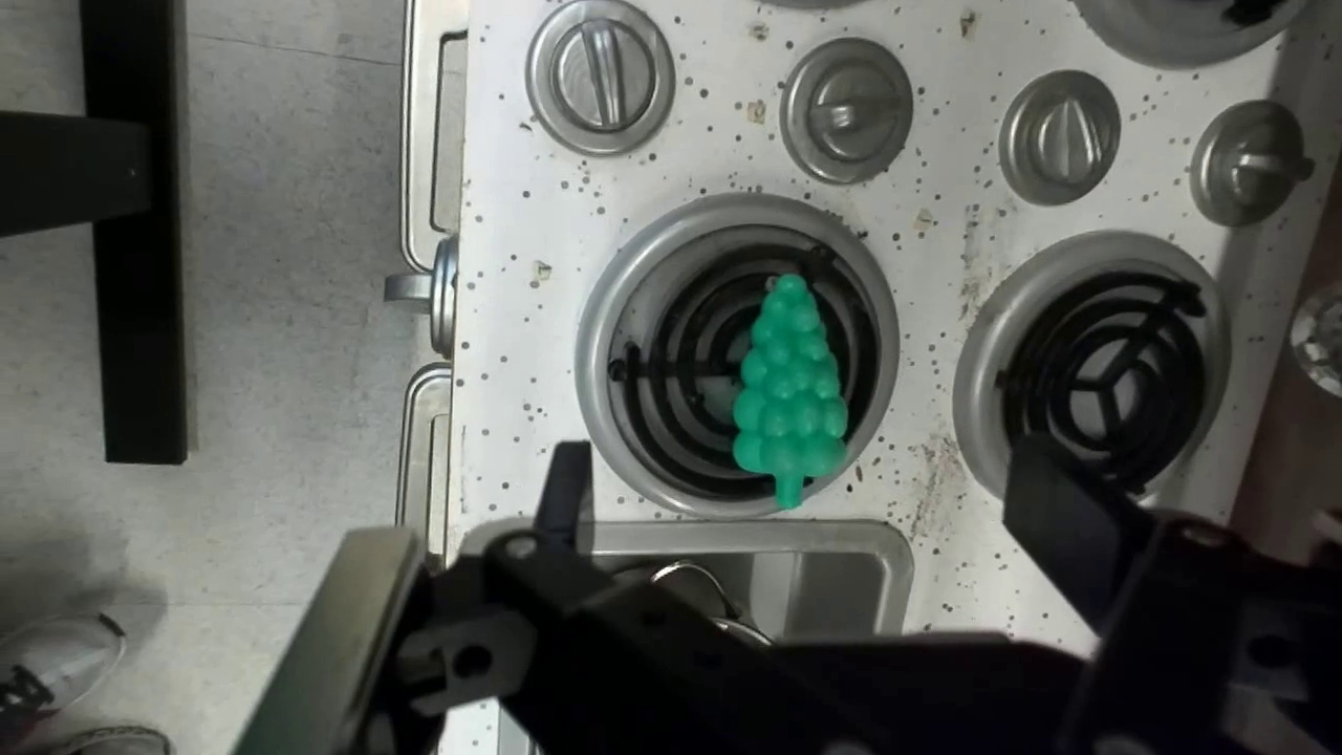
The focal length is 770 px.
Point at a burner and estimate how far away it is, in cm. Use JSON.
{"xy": [1092, 365], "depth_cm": 35.1}
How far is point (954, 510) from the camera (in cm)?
37.4
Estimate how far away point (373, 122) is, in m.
0.780
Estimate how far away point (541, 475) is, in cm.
31.5
